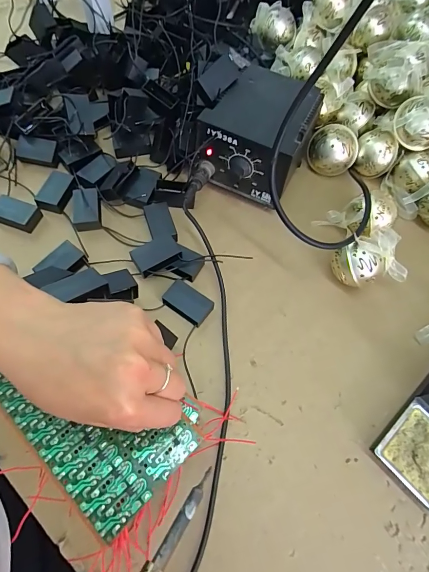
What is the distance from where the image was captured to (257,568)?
0.935ft

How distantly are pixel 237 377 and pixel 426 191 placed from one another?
0.313 meters

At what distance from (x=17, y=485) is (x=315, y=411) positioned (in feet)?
0.894

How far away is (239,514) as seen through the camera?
300 millimetres

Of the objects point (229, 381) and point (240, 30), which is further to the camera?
point (240, 30)

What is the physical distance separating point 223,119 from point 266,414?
12.08 inches

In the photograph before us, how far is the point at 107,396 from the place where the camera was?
0.616ft

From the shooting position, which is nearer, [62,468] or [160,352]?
[160,352]

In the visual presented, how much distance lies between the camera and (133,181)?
42.4 cm

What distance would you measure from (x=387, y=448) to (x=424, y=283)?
20.0 centimetres

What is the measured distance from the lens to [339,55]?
1.614 feet

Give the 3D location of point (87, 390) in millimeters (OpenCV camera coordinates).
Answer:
(-69, 57, 191)

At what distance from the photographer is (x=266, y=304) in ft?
1.269

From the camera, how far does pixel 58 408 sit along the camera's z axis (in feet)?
0.664

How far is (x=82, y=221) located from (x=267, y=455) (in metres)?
0.312

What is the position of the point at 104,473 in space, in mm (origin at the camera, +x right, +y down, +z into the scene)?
(-79, 134, 251)

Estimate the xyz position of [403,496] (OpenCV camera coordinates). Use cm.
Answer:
(17.0, 18.9, 31.4)

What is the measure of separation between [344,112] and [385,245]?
0.216m

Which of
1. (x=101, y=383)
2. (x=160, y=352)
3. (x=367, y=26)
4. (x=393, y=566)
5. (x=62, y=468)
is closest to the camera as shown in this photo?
(x=101, y=383)

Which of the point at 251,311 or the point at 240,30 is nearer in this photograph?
the point at 251,311

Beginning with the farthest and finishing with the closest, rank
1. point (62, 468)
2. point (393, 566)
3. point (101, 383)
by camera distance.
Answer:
1. point (393, 566)
2. point (62, 468)
3. point (101, 383)

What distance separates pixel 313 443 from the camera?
1.079 ft

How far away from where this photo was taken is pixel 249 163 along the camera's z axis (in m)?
0.392
